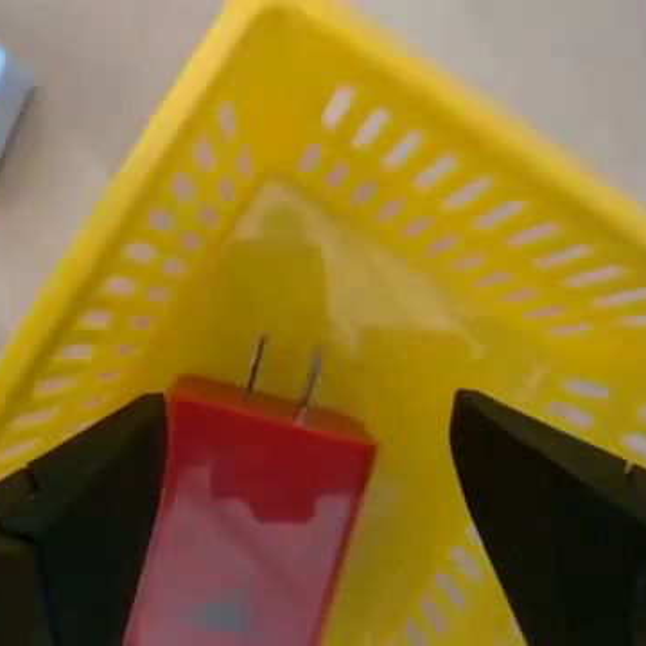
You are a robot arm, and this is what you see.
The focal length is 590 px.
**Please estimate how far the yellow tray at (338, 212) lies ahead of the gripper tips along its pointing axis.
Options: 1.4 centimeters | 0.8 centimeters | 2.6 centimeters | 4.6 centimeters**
4.6 centimeters

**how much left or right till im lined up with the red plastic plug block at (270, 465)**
0.9 centimeters to the left

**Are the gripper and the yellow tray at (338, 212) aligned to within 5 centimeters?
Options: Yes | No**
Yes

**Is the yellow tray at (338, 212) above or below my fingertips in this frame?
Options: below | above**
above

